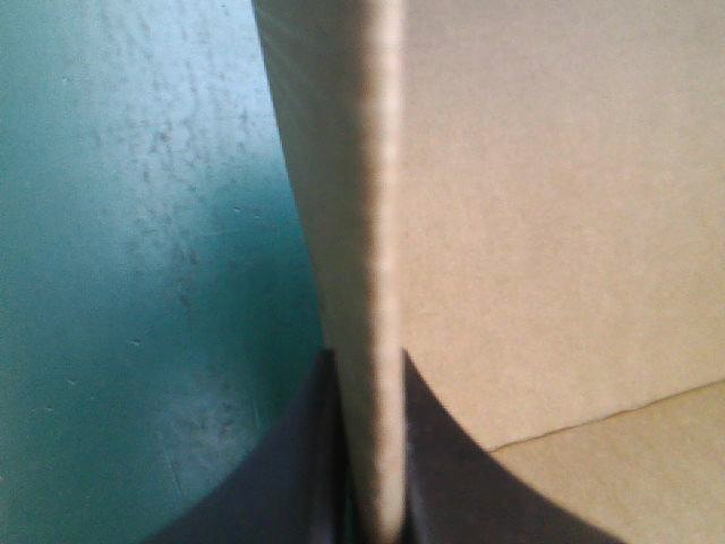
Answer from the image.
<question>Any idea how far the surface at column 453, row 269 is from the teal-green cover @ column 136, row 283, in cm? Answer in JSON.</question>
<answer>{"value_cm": 15.5}</answer>
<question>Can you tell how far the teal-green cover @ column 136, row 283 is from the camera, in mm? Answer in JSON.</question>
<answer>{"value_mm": 259}</answer>
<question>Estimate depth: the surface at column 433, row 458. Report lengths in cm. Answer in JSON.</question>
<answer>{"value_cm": 7.6}</answer>
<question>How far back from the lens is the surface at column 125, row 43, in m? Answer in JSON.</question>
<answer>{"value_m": 0.268}</answer>
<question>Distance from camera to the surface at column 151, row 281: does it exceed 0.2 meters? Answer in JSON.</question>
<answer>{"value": true}</answer>
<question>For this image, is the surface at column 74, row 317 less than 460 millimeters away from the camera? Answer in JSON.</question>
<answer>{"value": true}</answer>
